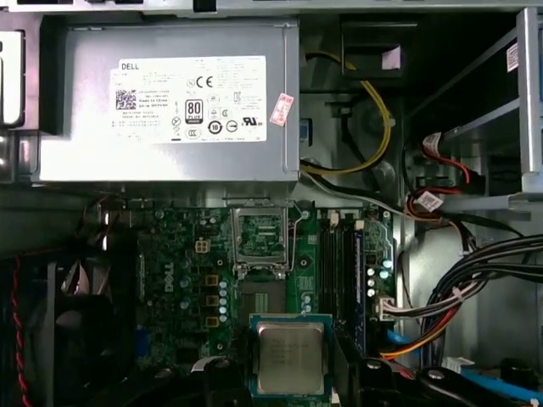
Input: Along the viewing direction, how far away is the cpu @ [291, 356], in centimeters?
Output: Roughly 14.8 cm.
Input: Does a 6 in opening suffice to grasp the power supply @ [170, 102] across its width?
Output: Yep.
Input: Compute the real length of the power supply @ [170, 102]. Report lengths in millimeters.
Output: Roughly 116 mm.
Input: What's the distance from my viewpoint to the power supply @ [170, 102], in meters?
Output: Roughly 0.164 m.
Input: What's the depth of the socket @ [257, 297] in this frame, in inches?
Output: Roughly 11.8 in.
